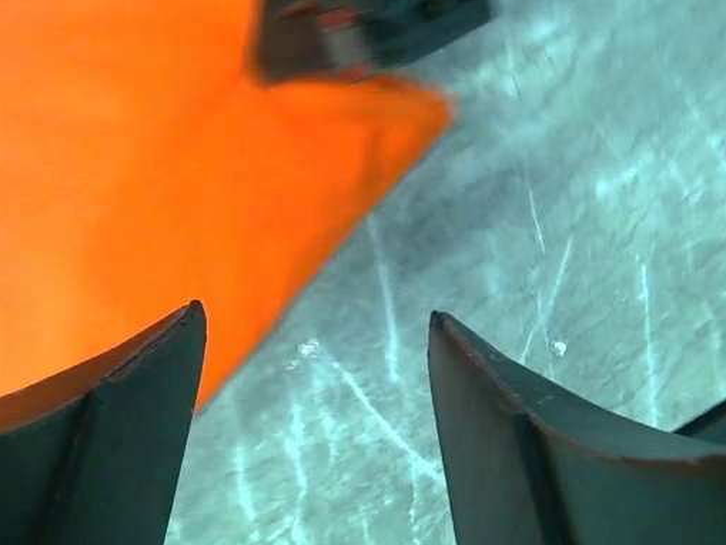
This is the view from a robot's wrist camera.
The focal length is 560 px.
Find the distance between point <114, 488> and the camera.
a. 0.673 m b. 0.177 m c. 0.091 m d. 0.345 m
c.
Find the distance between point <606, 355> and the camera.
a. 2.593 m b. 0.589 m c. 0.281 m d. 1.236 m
c.
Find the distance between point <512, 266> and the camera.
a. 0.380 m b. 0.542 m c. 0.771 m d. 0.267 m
d.
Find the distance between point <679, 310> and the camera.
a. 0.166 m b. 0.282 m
b.
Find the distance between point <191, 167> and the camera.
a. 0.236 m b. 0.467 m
a.
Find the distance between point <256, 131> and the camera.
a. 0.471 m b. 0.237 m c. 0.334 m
b.
